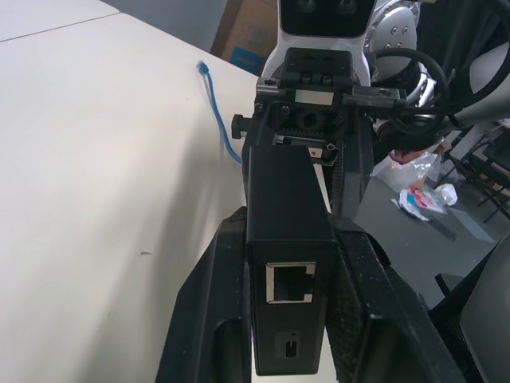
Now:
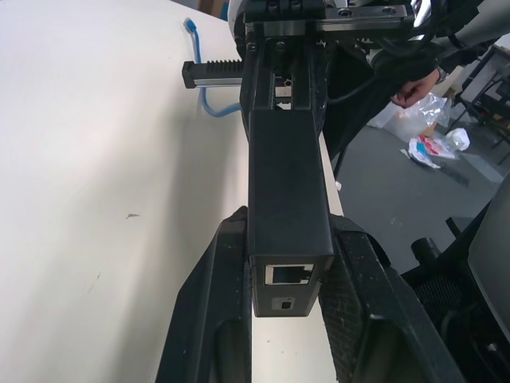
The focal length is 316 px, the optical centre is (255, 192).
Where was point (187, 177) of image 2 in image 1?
[198, 219]
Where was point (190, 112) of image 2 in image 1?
[203, 154]
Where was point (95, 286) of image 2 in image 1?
[105, 324]
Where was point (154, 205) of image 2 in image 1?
[166, 245]
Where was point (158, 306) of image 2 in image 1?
hidden
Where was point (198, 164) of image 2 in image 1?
[209, 207]
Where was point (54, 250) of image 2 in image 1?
[68, 283]
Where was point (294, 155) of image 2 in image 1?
moved
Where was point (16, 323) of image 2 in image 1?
[26, 358]
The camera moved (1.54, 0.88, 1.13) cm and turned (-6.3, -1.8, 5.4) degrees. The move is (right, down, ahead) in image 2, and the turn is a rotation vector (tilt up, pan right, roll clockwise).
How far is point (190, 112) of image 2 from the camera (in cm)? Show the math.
Match in image 1: (203, 154)
Lens distortion: small
Without the rotation = (203, 154) rotated by (6.3, 1.8, -5.4) degrees = (207, 123)
Parallax in x = 207 - 190 = 17 px
Pixels from centre = 207 - 255 = -48 px
Depth = (focal length × move right - pixels from centre × move ahead) / parallax = (316 × 1.54 - (-48) × 1.13) / 17 = (486.64 - (-54.24)) / 17 = 540.88 / 17 = 31.8 cm
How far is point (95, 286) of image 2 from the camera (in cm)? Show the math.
Match in image 1: (105, 324)
Lens distortion: small
Without the rotation = (105, 324) rotated by (6.3, 1.8, -5.4) degrees = (133, 296)
Parallax in x = 133 - 95 = 38 px
Pixels from centre = 133 - 255 = -122 px
Depth = (focal length × move right - pixels from centre × move ahead) / parallax = (316 × 1.54 - (-122) × 1.13) / 38 = (486.64 - (-137.86)) / 38 = 624.5 / 38 = 16.4 cm
